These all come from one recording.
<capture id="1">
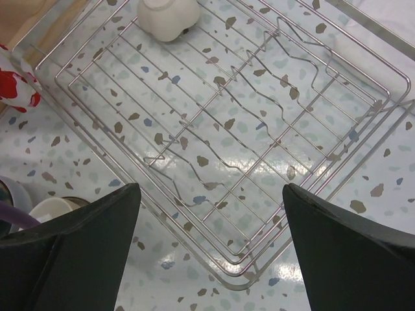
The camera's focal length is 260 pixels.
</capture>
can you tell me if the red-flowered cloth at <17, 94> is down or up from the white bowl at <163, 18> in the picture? Down
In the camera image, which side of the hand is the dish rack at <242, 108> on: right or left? Right
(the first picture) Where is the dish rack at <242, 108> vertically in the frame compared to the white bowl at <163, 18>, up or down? Down
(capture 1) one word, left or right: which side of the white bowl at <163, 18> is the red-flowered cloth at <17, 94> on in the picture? Left
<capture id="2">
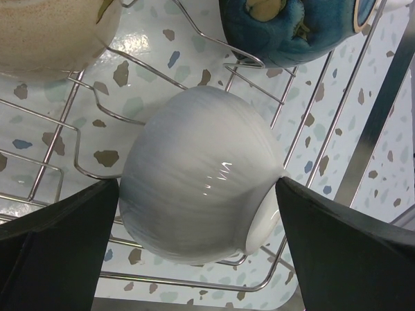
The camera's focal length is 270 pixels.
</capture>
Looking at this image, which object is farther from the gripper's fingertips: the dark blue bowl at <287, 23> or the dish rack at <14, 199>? The dish rack
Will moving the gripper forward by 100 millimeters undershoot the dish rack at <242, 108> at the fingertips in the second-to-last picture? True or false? True
